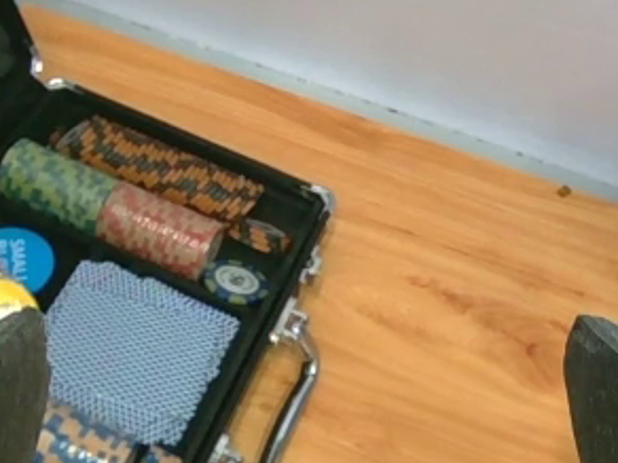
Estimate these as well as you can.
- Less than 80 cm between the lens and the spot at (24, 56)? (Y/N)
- Y
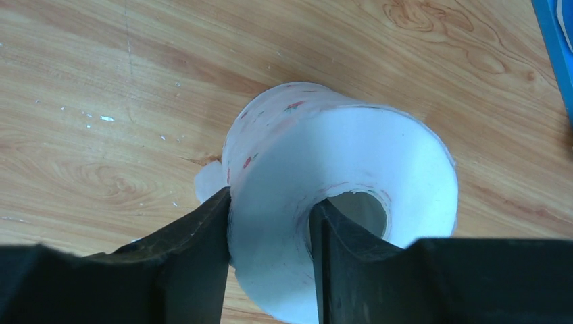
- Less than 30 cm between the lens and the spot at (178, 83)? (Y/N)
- Y
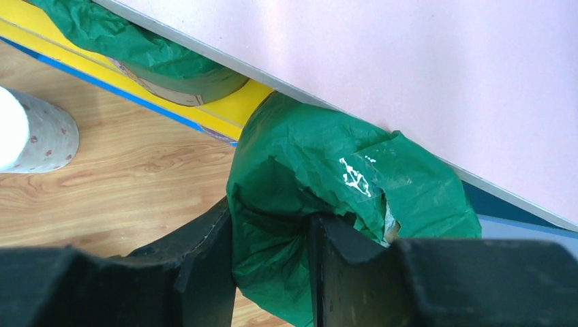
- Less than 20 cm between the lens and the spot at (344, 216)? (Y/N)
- Y
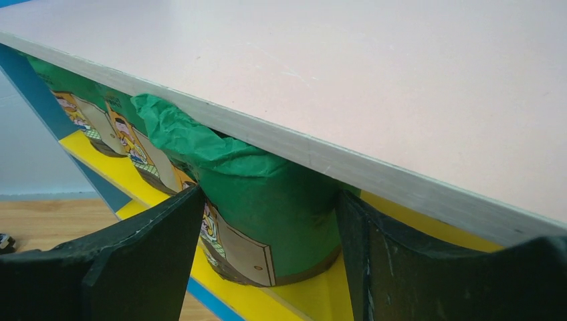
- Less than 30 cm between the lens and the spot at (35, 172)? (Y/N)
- N
